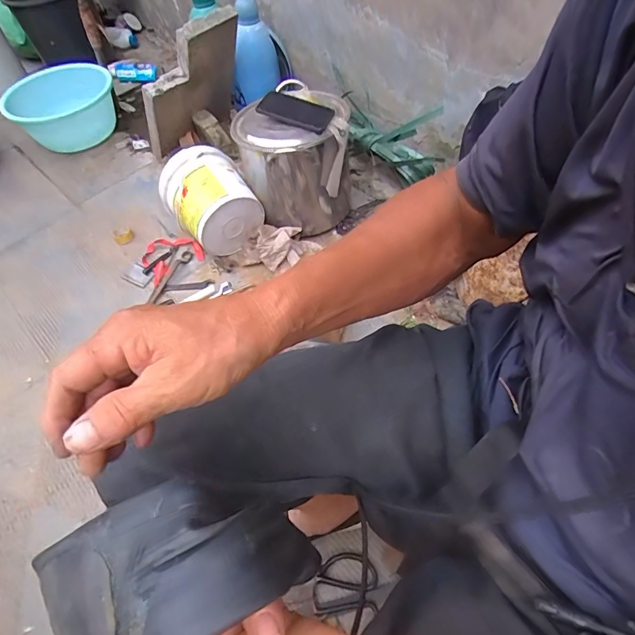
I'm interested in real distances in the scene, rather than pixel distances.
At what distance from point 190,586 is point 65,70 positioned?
5.429ft

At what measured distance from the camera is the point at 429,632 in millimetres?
285

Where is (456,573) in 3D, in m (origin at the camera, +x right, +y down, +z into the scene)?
(0.108, 0.198, 0.329)

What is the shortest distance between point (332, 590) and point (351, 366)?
47.1 cm

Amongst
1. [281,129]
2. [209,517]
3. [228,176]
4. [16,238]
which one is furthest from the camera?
[16,238]

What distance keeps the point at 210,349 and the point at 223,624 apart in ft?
0.401

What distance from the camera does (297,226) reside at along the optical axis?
1057 millimetres

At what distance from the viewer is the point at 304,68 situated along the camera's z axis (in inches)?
47.59

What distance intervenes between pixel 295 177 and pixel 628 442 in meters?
0.955

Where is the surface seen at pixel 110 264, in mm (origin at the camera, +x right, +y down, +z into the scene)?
(-535, -137, 1098)

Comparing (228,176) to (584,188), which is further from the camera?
(228,176)

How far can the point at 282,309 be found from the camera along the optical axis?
0.255 meters

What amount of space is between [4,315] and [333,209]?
847 mm

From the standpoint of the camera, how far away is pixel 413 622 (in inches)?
11.87

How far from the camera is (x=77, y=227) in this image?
1.175 meters

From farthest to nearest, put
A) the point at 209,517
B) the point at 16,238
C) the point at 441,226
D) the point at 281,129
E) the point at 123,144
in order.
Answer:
the point at 123,144, the point at 16,238, the point at 281,129, the point at 441,226, the point at 209,517

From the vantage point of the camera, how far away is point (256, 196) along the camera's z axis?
1.015m

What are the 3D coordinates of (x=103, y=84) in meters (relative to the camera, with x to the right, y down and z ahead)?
(-0.669, -0.730, 1.329)

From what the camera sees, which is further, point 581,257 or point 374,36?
point 374,36

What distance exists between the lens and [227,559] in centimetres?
15.9

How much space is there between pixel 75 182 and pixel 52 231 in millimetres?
210

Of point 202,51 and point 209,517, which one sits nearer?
point 209,517

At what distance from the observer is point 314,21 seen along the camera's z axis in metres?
1.089
